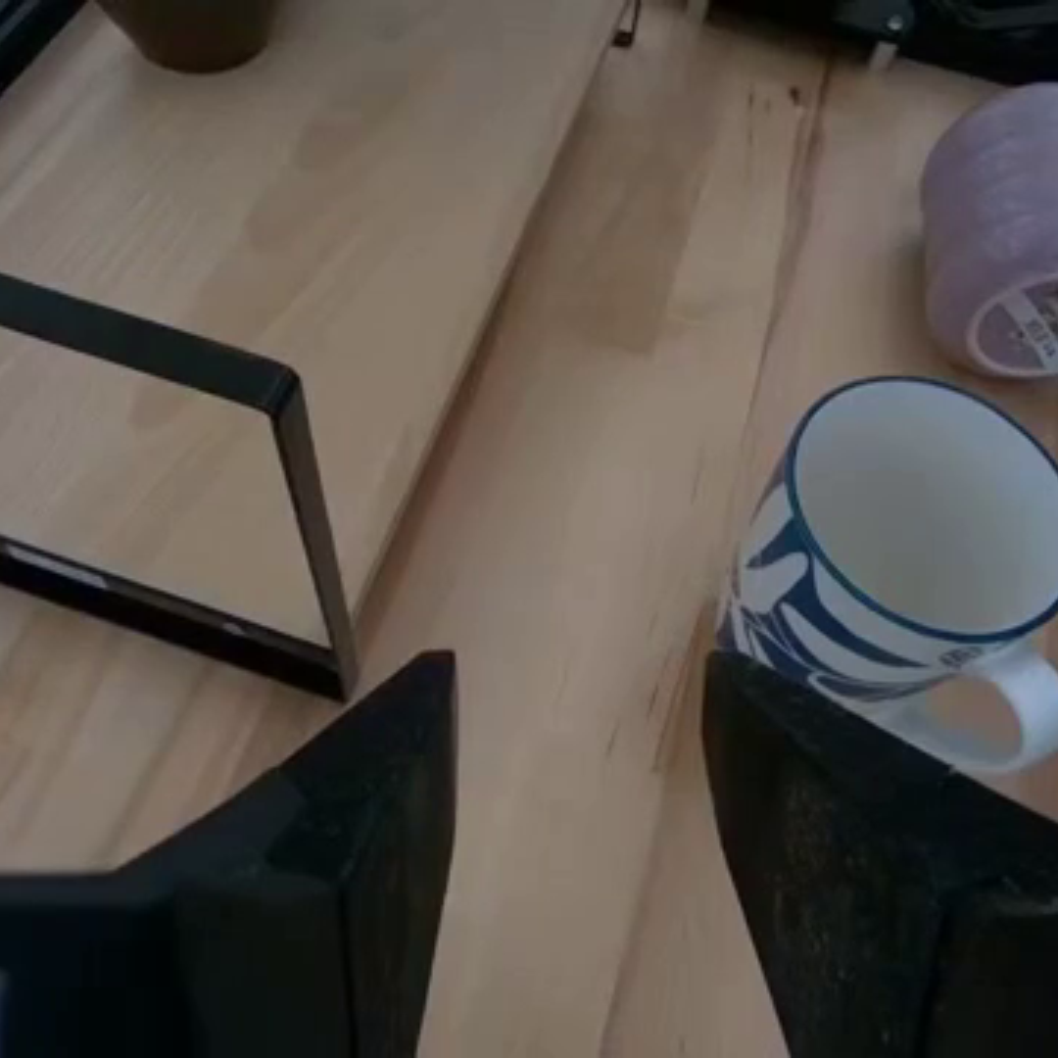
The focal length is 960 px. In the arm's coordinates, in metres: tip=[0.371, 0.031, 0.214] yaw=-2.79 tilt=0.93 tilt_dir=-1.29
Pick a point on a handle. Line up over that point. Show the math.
Handle: pixel (1015, 671)
Spot straight below the gripper: (481, 989)
Gap right in the image ~ 0.133 m
Gap up in the image ~ 0.064 m
Image right, in the arm's axes = (cos(yaw), sin(yaw)) = (cos(-2.79), sin(-2.79)) = (-0.939, -0.344)
Image up, in the arm's axes = (-sin(yaw), cos(yaw)) = (0.344, -0.939)
Move = gap right * image right + gap up * image up = 0.133 * (-0.939, -0.344) + 0.064 * (0.344, -0.939) = (-0.103, -0.106) m
New position = tip + move = (0.371, 0.031) + (-0.103, -0.106) = (0.268, -0.075) m
Distance to move = sqrt((-0.103)**2 + (-0.106)**2) = 0.148 m
Lined up before moving (within 0.02 m)? 0.148 >= 0.02, so no
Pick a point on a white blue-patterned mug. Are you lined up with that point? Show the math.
White blue-patterned mug: pixel (909, 562)
Spot straight below the gripper: (481, 989)
Gap right in the image ~ 0.107 m
Gap up in the image ~ 0.091 m
Image right, in the arm's axes = (cos(yaw), sin(yaw)) = (cos(-2.79), sin(-2.79)) = (-0.939, -0.344)
Image up, in the arm's axes = (-sin(yaw), cos(yaw)) = (0.344, -0.939)
Move = gap right * image right + gap up * image up = 0.107 * (-0.939, -0.344) + 0.091 * (0.344, -0.939) = (-0.069, -0.122) m
New position = tip + move = (0.371, 0.031) + (-0.069, -0.122) = (0.302, -0.091) m
Distance to move = sqrt((-0.069)**2 + (-0.122)**2) = 0.140 m
Lined up (within 0.02 m)? 0.140 >= 0.02, so no
